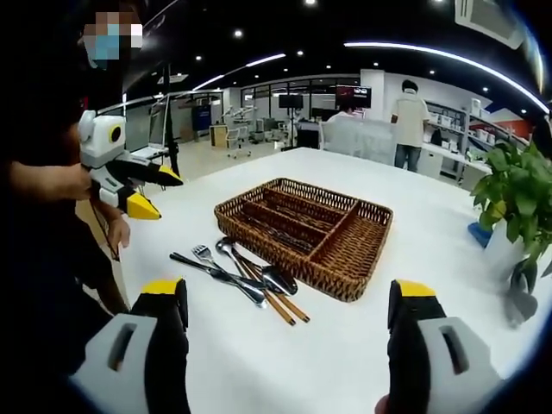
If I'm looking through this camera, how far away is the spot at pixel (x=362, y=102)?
The distance between the lens and the spot at pixel (x=362, y=102) is 245.9 cm.
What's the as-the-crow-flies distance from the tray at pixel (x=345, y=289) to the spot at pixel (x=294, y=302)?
The estimated distance from the spot at pixel (x=294, y=302) to the tray at pixel (x=345, y=289) is 8.1 cm.
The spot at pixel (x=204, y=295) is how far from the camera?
The spot at pixel (x=204, y=295) is at a depth of 25.4 cm.
